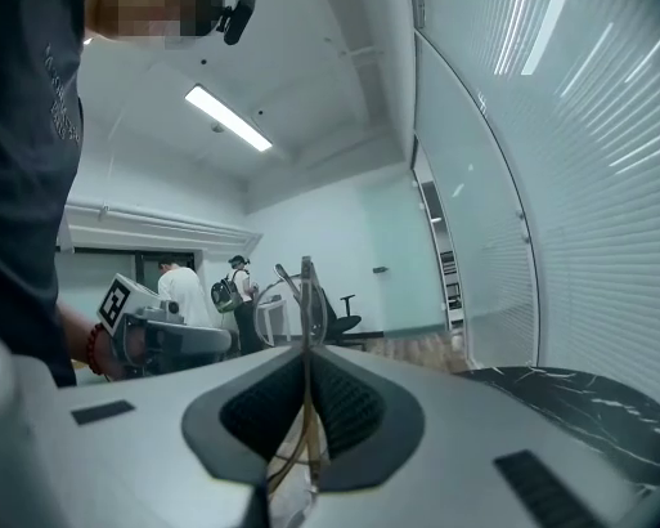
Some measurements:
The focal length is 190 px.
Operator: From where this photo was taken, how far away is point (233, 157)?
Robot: 2787 mm
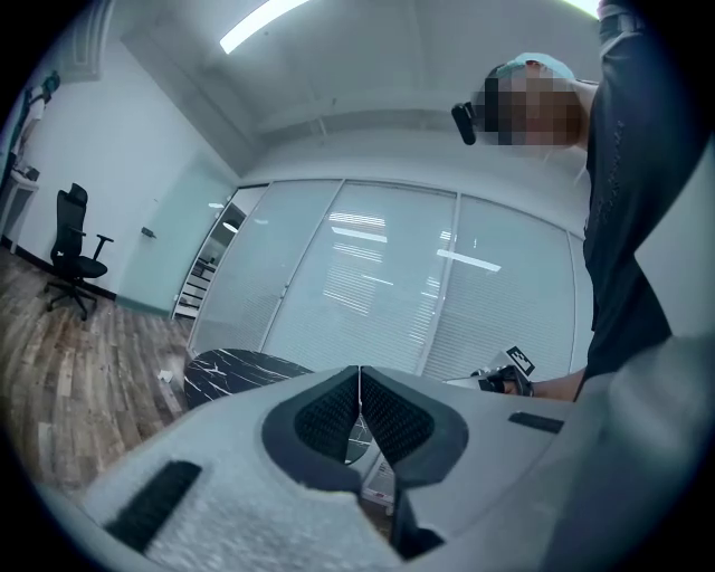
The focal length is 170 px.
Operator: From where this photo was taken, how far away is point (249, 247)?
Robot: 1593 mm
